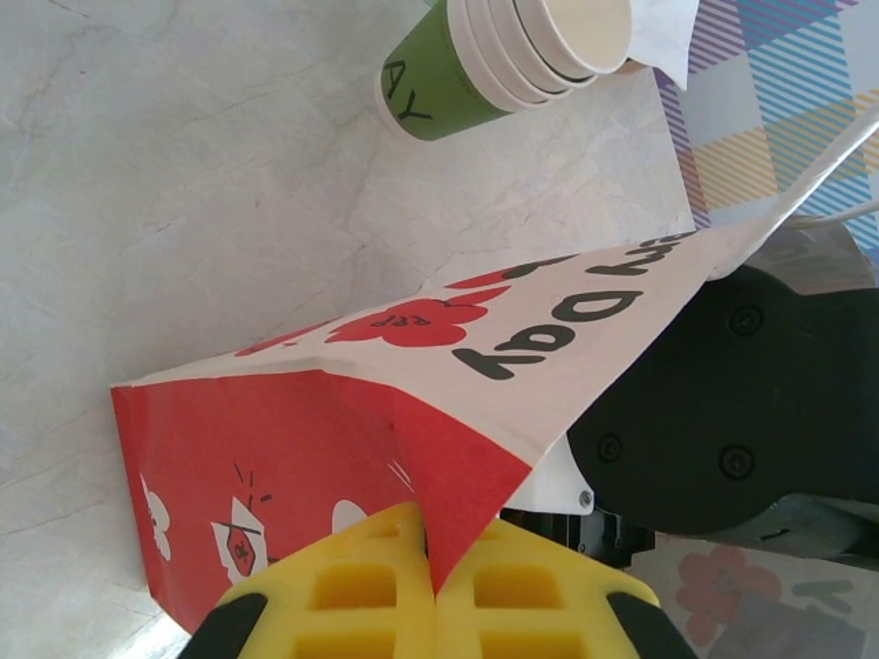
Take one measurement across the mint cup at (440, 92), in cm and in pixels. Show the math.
Physical size ≈ 6.6 cm
Edge pixels: (408, 36), (462, 130)
Size in the image = √((462 − 408)² + (130 − 36)²) = 108 px
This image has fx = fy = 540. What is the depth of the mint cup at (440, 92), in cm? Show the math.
Distance from the camera = focal length × physical size / size in the image = 540 × 6.6 / 108 = 33.0 cm
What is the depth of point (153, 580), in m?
0.264
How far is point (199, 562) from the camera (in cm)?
20.2
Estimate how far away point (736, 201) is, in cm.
70.5
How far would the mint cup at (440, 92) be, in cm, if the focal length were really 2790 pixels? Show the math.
Distance from the camera = focal length × physical size / size in the image = 2790 × 6.6 / 108 = 170.5 cm
